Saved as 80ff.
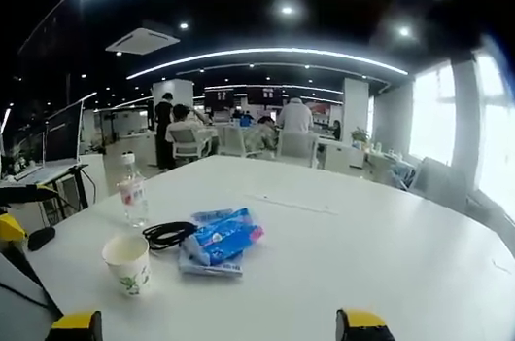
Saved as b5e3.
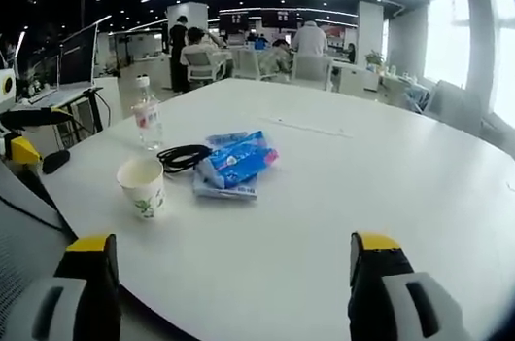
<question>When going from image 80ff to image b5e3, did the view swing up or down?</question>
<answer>Down</answer>
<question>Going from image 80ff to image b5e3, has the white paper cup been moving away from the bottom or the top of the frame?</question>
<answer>The bottom</answer>
